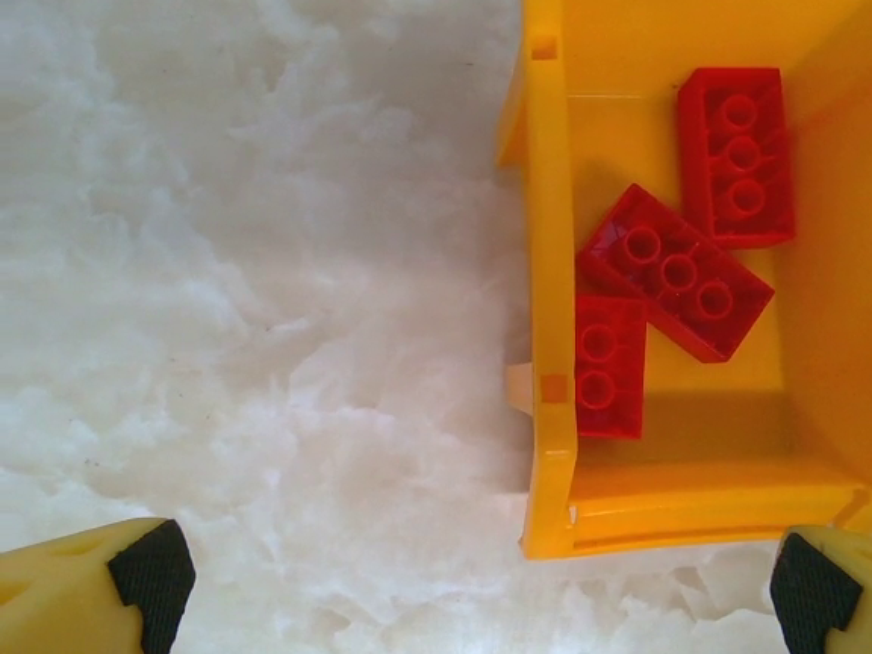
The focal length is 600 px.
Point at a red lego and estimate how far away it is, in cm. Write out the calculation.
Position in the image: (734, 147)
Edge pixels: (730, 68), (740, 247)
Apparent size = √((740 − 730)² + (247 − 68)²) = 179 px
Real size ≈ 6.5 cm
Distance = focal length × real size / apparent size = 600 × 6.5 / 179 = 21.8 cm
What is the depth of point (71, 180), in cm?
22.0
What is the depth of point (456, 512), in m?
0.220
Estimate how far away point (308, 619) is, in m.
0.213
